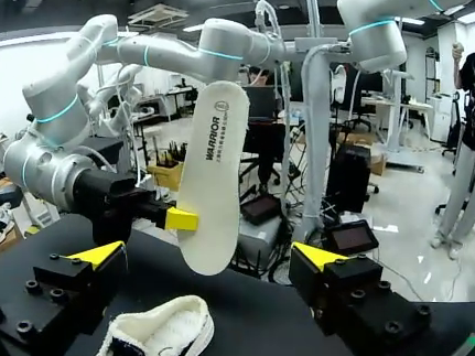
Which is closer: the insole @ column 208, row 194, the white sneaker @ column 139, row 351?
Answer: The white sneaker
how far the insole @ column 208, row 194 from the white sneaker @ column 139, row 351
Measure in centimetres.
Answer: Around 19.9 cm
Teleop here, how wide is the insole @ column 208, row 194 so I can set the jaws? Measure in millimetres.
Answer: Around 69 mm
